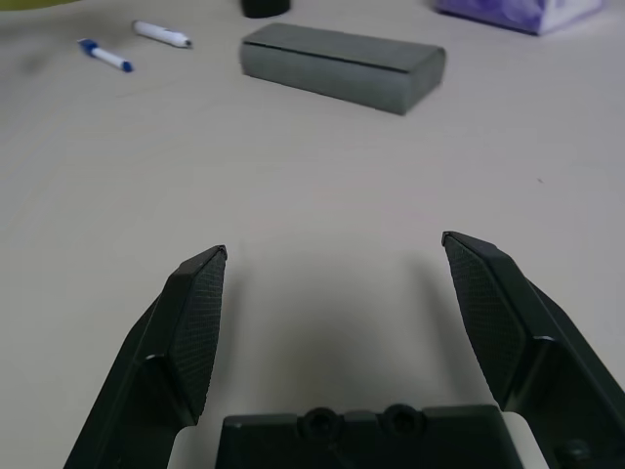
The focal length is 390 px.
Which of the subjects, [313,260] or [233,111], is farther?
[233,111]

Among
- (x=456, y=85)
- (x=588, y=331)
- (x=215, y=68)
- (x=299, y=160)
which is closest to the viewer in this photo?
(x=588, y=331)

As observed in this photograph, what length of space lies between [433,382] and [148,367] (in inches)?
3.48

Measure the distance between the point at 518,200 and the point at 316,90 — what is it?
172 millimetres

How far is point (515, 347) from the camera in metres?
0.081

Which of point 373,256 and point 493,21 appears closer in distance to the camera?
point 373,256

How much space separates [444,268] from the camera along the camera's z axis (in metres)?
0.158

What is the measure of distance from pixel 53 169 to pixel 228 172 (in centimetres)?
12.3

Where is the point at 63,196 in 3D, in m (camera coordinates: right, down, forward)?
(-0.144, -0.022, 0.223)

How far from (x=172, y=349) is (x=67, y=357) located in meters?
0.091

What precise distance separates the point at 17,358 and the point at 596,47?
0.428 m

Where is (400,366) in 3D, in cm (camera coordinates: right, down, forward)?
(3.1, 4.5, 12.8)

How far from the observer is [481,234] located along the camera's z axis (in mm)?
170

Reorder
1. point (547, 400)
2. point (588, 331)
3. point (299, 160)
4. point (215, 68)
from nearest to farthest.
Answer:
point (547, 400) → point (588, 331) → point (299, 160) → point (215, 68)

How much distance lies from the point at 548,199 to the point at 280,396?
154 mm

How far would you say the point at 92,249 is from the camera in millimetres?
186

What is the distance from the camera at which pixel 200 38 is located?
0.419 meters

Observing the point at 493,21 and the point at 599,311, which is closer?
the point at 599,311

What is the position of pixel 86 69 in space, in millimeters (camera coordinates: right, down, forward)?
(-225, -166, 382)

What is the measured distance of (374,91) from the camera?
0.846ft

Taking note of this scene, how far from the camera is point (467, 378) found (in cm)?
12.3

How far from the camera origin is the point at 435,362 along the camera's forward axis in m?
0.128

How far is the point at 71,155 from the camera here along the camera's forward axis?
25.9 centimetres
